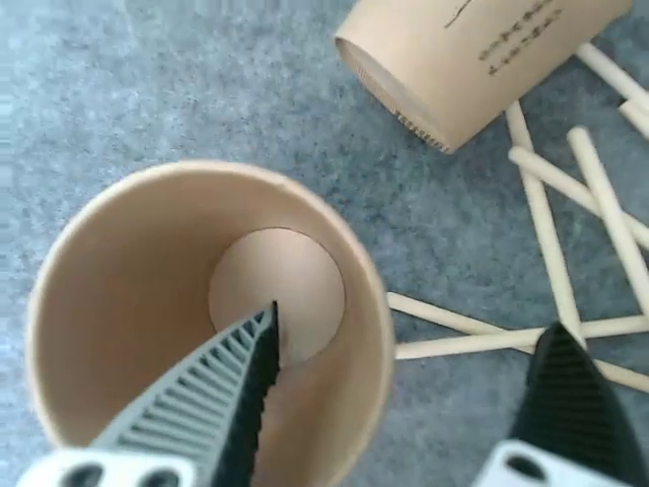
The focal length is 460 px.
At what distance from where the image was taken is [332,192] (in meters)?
0.173

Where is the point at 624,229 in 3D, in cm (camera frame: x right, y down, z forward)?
(10.5, -0.6, 16.0)

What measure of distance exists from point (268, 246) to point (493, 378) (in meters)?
0.097

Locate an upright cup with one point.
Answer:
(133, 305)

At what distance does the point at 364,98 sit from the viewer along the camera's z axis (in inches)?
6.69

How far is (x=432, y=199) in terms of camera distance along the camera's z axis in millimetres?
170

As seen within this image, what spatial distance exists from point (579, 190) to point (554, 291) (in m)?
0.037

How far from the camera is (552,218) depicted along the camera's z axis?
0.535ft

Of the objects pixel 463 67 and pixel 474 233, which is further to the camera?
pixel 474 233

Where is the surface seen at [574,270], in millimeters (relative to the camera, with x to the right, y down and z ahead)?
(91, 8, 166)

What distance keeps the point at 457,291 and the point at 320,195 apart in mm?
63

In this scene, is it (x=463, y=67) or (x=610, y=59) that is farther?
(x=610, y=59)

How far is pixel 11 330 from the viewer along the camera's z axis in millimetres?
183

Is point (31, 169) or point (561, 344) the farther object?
point (31, 169)

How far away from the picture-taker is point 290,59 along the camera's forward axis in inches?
6.78

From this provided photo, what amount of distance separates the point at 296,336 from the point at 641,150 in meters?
0.139

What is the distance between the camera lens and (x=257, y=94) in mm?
174

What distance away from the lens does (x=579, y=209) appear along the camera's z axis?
0.165 m
